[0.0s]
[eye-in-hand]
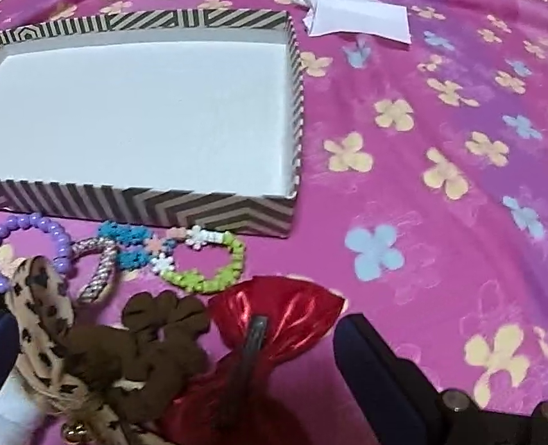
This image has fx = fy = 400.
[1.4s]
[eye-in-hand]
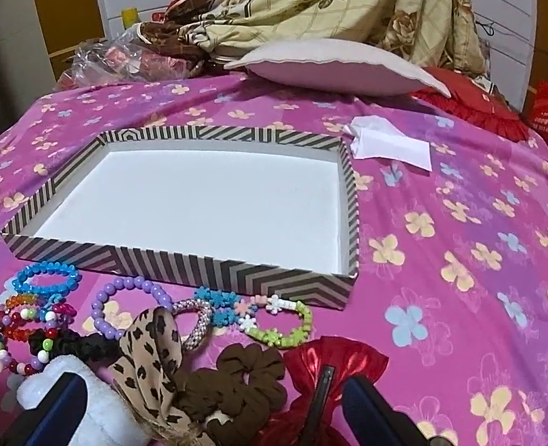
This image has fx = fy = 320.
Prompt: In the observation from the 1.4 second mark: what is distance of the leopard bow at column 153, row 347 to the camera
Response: 145 millimeters.

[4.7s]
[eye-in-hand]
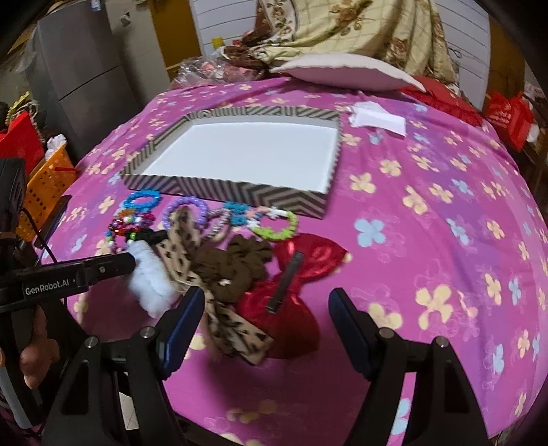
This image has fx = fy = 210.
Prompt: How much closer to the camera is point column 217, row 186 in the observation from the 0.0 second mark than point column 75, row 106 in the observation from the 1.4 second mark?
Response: 393 millimeters.

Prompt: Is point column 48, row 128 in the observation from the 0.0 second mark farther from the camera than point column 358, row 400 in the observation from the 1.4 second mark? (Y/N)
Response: Y.

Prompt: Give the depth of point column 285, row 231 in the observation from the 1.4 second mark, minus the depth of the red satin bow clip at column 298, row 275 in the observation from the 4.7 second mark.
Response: 126 millimeters.

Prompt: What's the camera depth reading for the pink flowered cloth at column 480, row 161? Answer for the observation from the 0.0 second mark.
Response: 283 millimeters.

